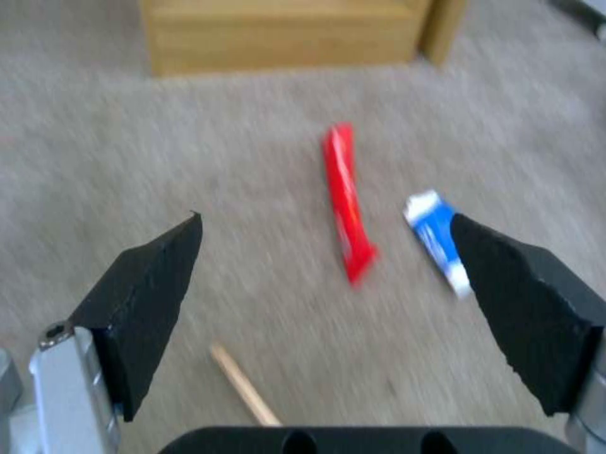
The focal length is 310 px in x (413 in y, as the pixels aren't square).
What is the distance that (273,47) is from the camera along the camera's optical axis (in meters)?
0.585

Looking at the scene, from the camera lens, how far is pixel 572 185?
0.592m

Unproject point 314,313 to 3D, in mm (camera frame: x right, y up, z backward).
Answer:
(14, -79, -376)

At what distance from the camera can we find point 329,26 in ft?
1.952

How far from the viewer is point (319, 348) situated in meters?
0.355

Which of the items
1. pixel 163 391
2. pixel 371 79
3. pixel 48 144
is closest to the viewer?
pixel 163 391

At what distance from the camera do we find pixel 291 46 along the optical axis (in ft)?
1.952

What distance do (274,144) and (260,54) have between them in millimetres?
160

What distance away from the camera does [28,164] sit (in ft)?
1.394

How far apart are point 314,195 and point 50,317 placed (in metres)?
0.347

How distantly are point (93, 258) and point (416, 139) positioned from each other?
1.799 feet

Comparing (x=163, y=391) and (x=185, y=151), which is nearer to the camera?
(x=163, y=391)

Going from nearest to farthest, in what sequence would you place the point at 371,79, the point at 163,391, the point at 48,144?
the point at 163,391 → the point at 48,144 → the point at 371,79

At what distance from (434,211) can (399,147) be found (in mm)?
143

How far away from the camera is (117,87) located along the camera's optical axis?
0.541 m

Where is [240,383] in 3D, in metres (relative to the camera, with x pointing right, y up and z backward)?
(-0.064, -0.120, -0.312)

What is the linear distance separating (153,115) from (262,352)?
14.64 inches

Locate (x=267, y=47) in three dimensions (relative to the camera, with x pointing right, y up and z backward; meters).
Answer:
(-0.067, 0.258, -0.582)

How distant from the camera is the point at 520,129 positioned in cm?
67.1

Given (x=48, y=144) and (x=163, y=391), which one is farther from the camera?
(x=48, y=144)

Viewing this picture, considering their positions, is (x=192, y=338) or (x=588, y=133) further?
(x=588, y=133)

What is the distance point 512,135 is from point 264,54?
21.31 inches

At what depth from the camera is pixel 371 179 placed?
0.514m
